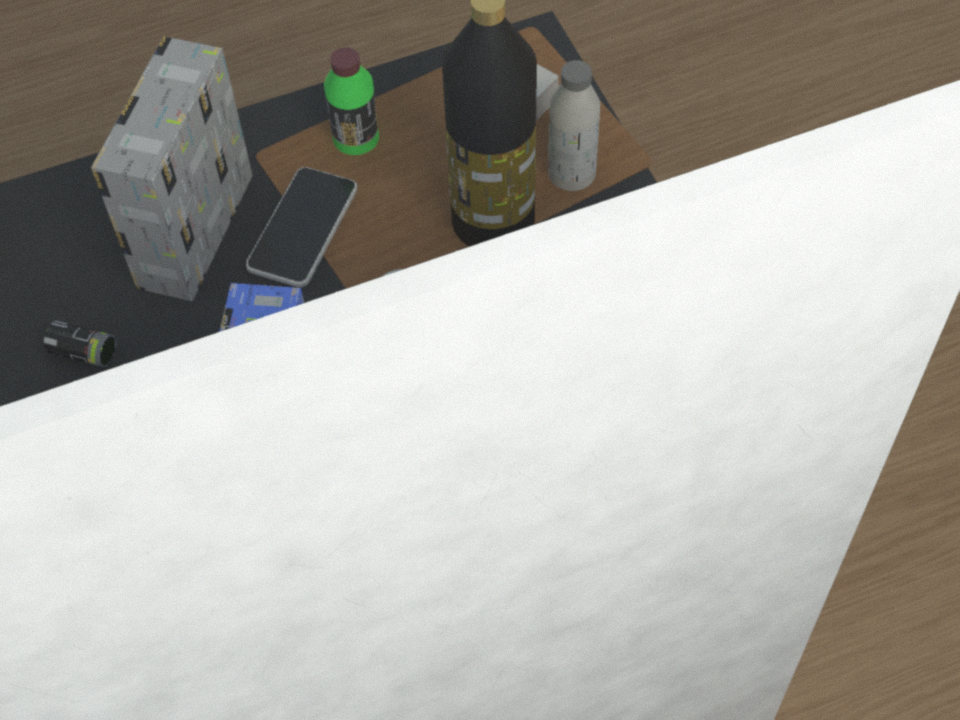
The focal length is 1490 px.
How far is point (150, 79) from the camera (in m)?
1.426
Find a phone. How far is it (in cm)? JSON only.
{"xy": [301, 227], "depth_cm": 155.8}
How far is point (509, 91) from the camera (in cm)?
134.9
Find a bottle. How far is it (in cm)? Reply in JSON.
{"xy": [573, 129], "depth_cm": 150.4}
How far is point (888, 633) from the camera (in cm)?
224.0
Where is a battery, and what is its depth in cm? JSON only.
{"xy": [79, 343], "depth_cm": 146.1}
